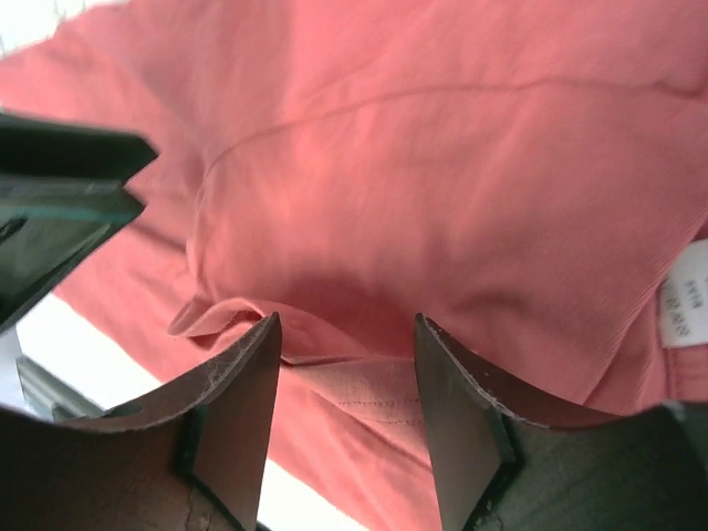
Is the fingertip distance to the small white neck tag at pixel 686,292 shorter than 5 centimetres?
no
